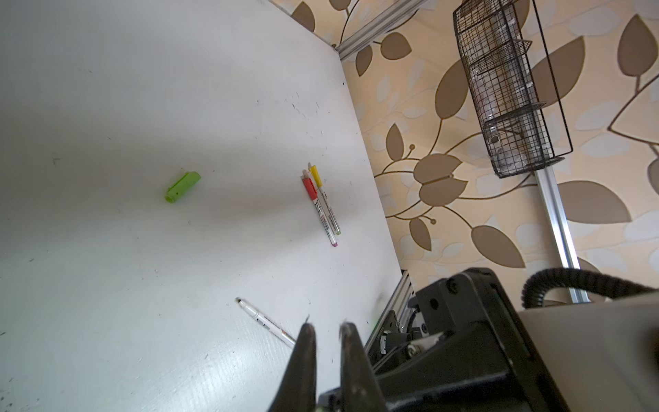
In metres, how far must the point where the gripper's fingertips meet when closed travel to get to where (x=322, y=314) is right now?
0.313

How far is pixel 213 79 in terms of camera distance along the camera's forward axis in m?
0.317

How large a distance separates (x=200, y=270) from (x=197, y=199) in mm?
73

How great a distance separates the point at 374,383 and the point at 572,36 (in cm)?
76.8

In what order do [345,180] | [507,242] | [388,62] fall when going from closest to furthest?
[345,180] → [507,242] → [388,62]

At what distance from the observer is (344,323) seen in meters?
0.427

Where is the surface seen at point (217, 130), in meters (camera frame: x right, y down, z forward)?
(-0.146, -0.092, 0.303)

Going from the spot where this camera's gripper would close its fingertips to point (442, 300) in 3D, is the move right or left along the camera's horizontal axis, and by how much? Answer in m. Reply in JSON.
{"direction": "right", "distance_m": 0.069}

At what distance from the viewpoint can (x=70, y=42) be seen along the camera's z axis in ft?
0.664

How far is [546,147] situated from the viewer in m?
0.523

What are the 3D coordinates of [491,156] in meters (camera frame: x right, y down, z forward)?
(0.384, -0.109, 0.541)

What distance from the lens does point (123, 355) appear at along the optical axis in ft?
0.605

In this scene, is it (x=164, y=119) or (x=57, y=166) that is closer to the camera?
(x=57, y=166)

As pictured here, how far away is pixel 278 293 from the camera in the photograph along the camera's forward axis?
32.1cm

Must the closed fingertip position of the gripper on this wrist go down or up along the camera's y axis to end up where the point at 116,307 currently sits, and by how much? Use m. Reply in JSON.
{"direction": "down", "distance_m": 0.028}

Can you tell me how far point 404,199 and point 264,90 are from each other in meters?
0.526

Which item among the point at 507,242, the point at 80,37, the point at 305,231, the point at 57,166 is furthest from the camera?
the point at 507,242

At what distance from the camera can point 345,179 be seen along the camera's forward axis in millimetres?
555

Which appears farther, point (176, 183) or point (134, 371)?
point (176, 183)

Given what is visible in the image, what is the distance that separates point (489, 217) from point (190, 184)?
70.9cm

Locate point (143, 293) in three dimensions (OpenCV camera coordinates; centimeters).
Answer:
(-16.4, 7.3, 20.4)

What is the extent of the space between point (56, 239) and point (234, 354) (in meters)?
0.185

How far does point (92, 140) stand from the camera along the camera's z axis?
0.199m

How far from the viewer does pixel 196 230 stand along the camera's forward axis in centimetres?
25.2

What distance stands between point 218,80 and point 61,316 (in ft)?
0.949

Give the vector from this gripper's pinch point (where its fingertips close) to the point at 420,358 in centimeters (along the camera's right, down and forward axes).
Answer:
(4.1, 1.4, 0.8)
